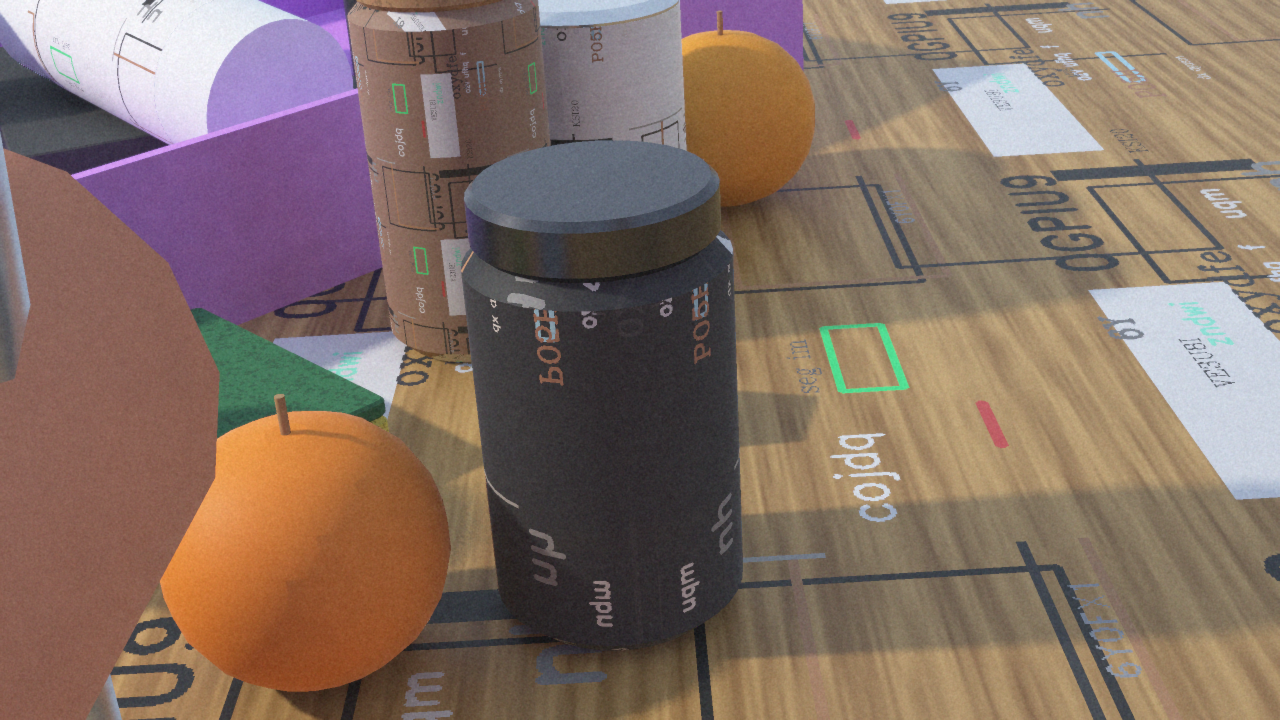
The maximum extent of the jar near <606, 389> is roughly 13.0 centimetres.
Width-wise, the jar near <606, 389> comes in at 6.4 centimetres.
